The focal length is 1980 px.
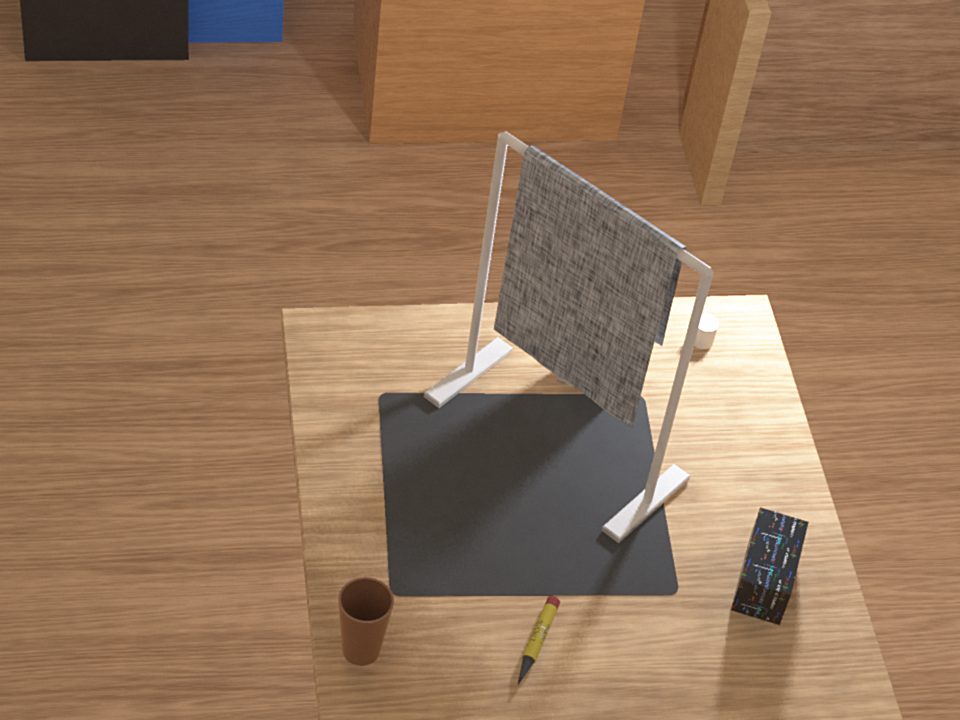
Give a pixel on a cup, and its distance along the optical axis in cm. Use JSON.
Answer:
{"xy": [364, 618], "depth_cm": 252.7}

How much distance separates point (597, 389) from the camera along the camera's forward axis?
2655 millimetres

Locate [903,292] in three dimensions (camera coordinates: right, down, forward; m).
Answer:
(0.934, -0.149, 4.358)

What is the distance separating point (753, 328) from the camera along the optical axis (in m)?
2.998

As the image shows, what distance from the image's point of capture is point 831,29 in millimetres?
4369

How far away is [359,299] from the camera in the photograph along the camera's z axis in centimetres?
417.4

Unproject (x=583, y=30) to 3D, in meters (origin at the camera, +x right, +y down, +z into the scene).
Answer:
(0.227, -0.724, 4.340)

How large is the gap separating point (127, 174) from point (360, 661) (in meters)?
2.105

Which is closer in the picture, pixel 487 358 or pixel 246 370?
pixel 487 358

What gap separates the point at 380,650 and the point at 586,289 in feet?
1.755

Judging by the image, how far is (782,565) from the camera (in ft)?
8.557

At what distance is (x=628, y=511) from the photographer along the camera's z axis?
8.915 ft

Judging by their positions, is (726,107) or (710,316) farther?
(726,107)

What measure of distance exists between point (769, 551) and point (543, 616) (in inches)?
12.40

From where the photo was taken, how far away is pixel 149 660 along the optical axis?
3522 millimetres

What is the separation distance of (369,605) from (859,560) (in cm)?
159.6

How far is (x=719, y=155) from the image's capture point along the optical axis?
4.368 meters

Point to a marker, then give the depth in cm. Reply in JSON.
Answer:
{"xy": [538, 635], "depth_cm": 255.7}

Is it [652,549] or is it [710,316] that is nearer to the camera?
[652,549]
